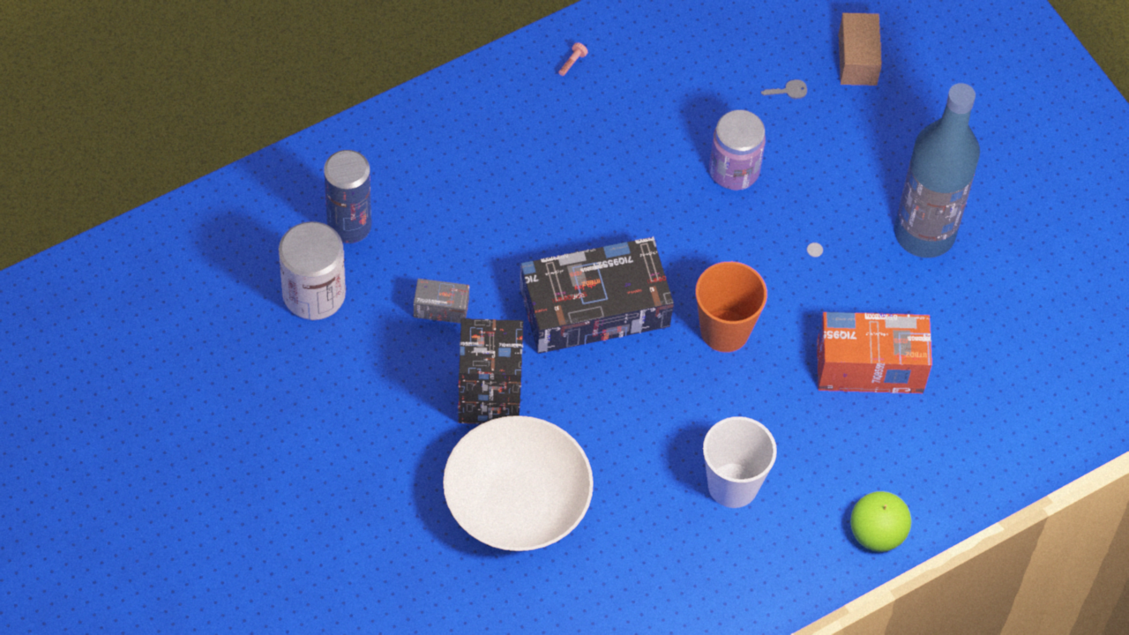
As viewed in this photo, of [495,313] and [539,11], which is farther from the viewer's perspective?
[539,11]

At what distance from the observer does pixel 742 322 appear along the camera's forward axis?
3.59 meters

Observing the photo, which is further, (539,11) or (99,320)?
(539,11)

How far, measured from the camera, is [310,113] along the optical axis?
4.60 m

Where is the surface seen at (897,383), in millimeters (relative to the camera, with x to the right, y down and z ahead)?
(388, 76, 3633)

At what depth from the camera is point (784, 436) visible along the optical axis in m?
3.62

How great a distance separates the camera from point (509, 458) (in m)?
3.58

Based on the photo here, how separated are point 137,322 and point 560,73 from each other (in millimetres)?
611

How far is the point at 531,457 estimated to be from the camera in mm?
3585

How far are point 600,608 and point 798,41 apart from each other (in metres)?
0.81

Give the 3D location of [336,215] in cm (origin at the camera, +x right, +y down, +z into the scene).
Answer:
(-26.8, -12.0, 367.2)

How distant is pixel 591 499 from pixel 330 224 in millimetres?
463

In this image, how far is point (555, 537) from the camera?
3510mm

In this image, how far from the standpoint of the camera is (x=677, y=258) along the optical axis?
373.3 centimetres

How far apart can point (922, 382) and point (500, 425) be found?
19.51 inches

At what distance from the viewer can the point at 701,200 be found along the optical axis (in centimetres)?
377.3

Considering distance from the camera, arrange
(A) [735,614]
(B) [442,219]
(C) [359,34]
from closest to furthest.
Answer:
(A) [735,614]
(B) [442,219]
(C) [359,34]
